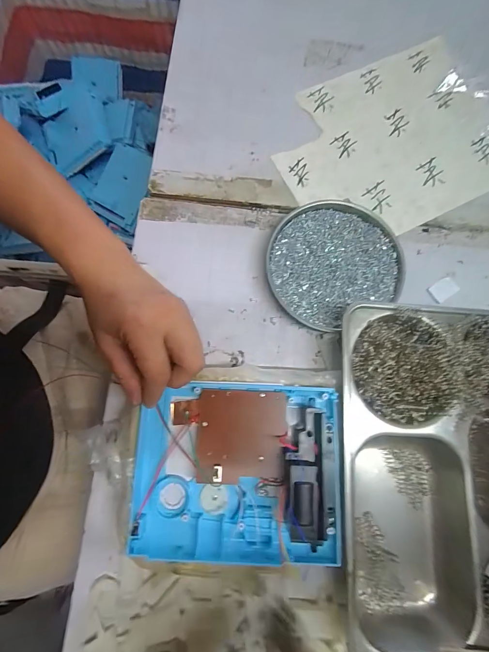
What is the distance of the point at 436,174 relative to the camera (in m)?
0.349

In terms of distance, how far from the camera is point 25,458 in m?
0.361

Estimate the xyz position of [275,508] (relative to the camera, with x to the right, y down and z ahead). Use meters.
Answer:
(0.026, 0.149, 0.250)

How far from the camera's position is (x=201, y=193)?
0.336 meters

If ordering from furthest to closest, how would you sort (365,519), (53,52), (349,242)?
(53,52)
(349,242)
(365,519)

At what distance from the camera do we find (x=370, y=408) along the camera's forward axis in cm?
26.9

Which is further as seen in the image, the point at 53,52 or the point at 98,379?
the point at 53,52

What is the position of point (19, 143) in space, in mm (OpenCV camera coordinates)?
(-208, -169, 283)

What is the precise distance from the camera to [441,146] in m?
0.358

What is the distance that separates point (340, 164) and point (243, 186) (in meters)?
0.117

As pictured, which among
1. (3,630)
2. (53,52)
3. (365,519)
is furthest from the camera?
(53,52)

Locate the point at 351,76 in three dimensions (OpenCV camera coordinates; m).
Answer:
(0.133, -0.309, 0.378)

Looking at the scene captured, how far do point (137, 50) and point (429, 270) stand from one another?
3.627 feet

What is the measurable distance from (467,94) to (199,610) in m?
0.617

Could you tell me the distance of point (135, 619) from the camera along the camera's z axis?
0.257m

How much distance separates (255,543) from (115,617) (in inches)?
5.50

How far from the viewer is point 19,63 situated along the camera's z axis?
40.26 inches

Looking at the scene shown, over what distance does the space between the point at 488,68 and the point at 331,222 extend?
301mm

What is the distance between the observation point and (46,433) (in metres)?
0.375

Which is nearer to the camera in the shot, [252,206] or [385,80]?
[252,206]

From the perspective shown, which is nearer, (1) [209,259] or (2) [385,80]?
(1) [209,259]

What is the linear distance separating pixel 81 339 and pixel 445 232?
43.4 centimetres

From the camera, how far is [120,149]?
67.2 cm
